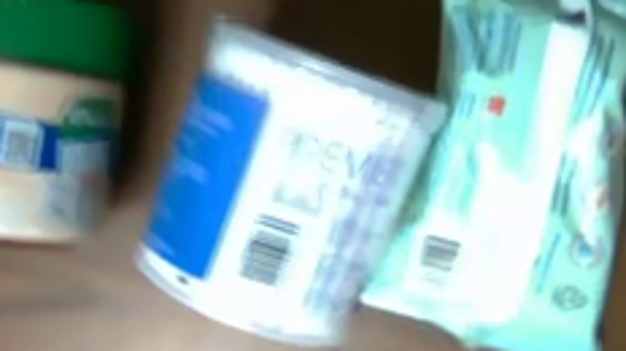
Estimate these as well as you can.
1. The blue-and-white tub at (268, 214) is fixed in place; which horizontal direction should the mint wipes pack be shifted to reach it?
Left.
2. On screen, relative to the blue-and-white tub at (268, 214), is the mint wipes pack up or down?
Up.
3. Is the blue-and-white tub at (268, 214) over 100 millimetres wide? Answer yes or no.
No.
